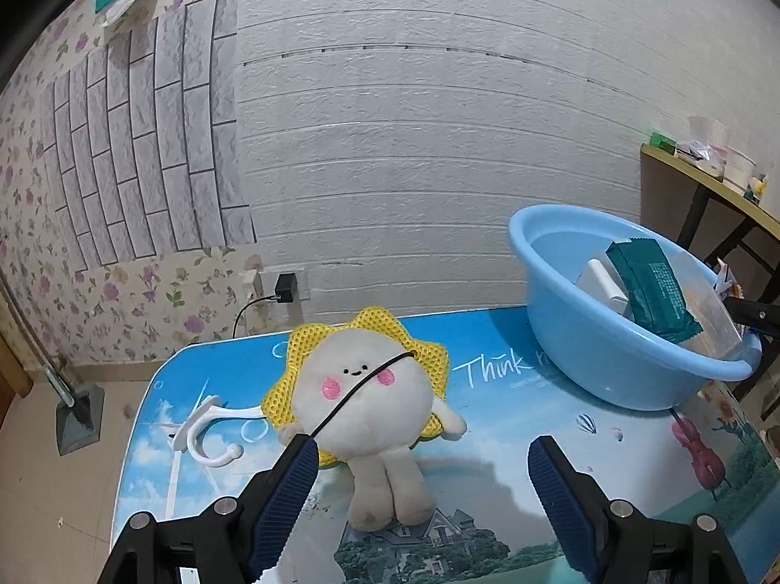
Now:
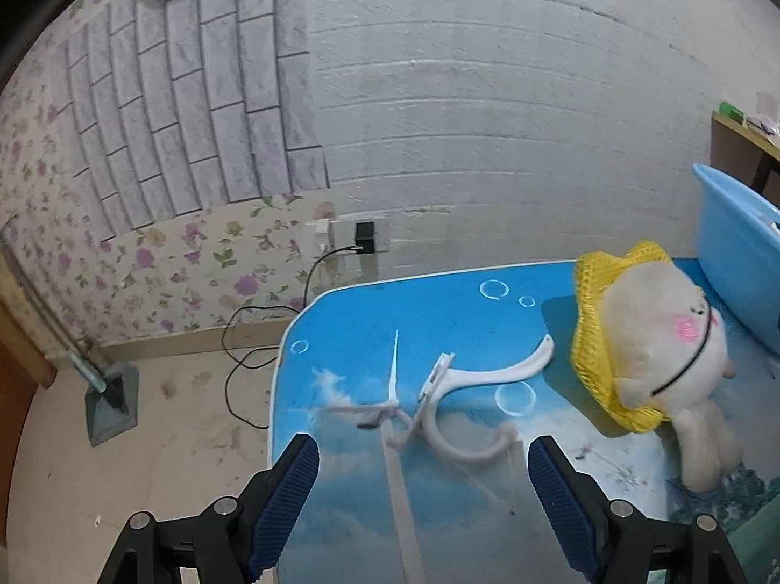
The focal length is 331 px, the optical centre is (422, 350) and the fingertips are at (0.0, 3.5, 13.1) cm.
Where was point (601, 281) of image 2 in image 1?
[308, 346]
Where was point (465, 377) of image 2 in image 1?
[220, 412]
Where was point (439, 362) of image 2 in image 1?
[205, 401]
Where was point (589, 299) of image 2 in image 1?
[295, 360]
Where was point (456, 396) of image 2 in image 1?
[219, 424]
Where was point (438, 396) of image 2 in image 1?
[200, 423]
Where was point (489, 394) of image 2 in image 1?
[239, 425]
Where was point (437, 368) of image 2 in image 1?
[203, 405]
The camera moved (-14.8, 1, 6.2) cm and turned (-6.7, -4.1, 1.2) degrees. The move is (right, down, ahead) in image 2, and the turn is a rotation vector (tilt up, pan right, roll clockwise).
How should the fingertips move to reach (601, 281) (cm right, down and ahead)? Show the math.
Match in image 1: (308, 346)
Lens distortion: too large to triangulate
Depth ≈ 14.1 cm
Right of the camera ≈ 8.6 cm
Down from the camera ≈ -3.3 cm
From the fingertips = (right, down, depth) - fingertips = (8.6, -3.3, 14.1) - (0.0, 3.5, 13.1) = (8.6, -6.8, 1.0) cm
If I closed now, would that point be between the fingertips? no
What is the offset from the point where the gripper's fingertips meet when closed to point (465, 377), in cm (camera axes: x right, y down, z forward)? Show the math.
Match in image 1: (220, 412)
Lens distortion: too large to triangulate
Depth ≈ 15.4 cm
Right of the camera = (x - centre x) * depth / focal length = (465 - 422) * 15.4 / 331 = 2.0 cm
Down from the camera = (y - centre y) * depth / focal length = (377 - 350) * 15.4 / 331 = 1.3 cm
From the fingertips = (right, down, depth) - fingertips = (2.0, 1.3, 15.4) - (0.0, 3.5, 13.1) = (2.0, -2.2, 2.3) cm
If I closed now, would that point be between the fingertips? no
